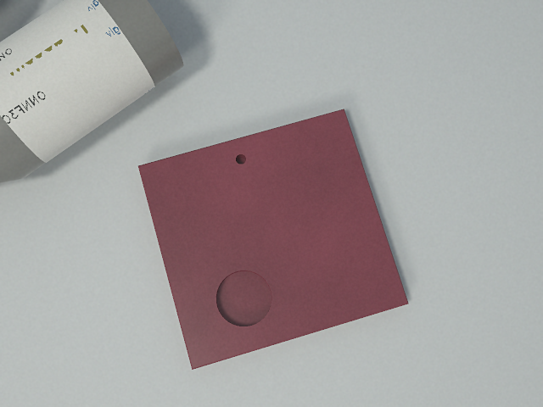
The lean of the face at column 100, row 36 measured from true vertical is 75°.
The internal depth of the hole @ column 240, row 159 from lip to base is 6 mm.
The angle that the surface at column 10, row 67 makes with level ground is 6°.
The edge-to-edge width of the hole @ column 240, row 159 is 4 mm.
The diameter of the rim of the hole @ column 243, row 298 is 23 mm.
